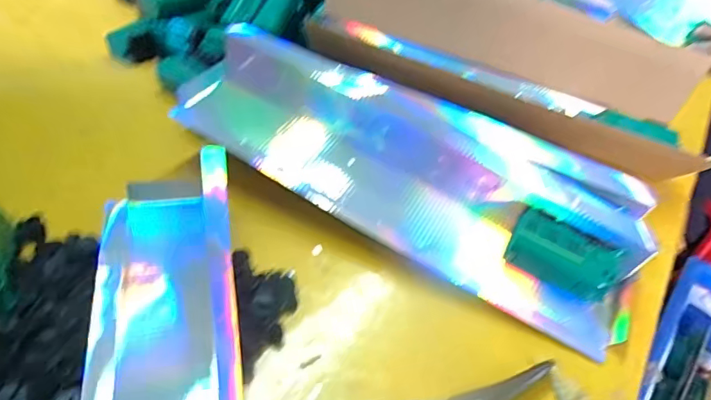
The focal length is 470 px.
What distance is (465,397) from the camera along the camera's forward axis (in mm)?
339

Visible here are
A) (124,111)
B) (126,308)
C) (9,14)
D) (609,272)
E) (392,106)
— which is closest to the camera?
(126,308)

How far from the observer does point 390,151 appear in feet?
1.620

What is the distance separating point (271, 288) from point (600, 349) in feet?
0.930

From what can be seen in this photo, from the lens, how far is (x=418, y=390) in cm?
37.7

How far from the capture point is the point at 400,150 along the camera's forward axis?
49.2cm

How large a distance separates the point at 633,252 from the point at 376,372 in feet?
0.813

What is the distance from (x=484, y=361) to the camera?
391mm

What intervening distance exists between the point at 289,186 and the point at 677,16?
909 mm

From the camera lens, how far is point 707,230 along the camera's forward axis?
103.8 cm

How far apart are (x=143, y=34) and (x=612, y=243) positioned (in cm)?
63.7

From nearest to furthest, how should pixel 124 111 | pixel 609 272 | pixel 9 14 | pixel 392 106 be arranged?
pixel 609 272 < pixel 392 106 < pixel 124 111 < pixel 9 14

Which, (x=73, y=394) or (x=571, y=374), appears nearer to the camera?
(x=73, y=394)

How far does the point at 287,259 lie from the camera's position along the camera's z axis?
17.50 inches

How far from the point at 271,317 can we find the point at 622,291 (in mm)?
318

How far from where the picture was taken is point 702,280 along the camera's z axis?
0.853 metres

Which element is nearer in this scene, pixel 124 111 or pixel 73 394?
pixel 73 394

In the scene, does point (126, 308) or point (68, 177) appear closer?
point (126, 308)

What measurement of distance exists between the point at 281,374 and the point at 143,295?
128 millimetres

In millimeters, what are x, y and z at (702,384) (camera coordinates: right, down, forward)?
(665, 353, 895)

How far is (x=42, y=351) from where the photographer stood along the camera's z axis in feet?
1.114

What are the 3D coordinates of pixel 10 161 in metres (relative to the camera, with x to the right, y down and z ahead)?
(-0.373, -0.041, 0.506)

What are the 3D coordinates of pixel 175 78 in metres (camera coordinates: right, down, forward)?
(-0.233, -0.158, 0.606)
